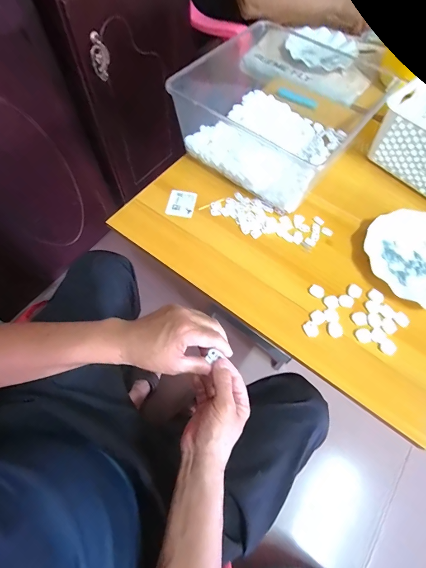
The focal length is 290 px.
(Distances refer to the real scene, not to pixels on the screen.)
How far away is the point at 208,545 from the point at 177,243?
411 millimetres

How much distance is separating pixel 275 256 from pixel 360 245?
153mm

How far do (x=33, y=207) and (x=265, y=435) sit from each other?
0.90 metres

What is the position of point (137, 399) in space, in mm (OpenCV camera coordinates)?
(-196, 300, 766)

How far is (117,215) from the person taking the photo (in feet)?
1.77

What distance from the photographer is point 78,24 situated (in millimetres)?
590

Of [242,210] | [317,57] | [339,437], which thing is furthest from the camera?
[339,437]

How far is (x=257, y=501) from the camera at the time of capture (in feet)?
1.30

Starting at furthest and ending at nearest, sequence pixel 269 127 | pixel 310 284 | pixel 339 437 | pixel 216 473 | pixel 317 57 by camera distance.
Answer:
1. pixel 339 437
2. pixel 317 57
3. pixel 269 127
4. pixel 310 284
5. pixel 216 473

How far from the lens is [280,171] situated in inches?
22.95

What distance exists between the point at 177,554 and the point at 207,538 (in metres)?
0.04

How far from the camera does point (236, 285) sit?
0.49 meters

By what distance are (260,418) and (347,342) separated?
0.17 m

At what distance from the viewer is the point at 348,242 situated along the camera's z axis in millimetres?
527

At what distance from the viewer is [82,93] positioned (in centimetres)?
70.2

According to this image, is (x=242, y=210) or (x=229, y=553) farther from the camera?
(x=242, y=210)

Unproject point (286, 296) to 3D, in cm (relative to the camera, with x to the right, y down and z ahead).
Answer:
(12.0, 2.0, 48.2)

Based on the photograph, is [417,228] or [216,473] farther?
[417,228]

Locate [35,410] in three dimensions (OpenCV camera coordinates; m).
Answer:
(-0.250, 0.178, 0.414)

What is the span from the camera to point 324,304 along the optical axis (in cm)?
47.1

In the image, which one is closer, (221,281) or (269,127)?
(221,281)

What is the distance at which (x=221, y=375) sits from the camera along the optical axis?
0.36 meters

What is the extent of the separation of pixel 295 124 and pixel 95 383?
682mm
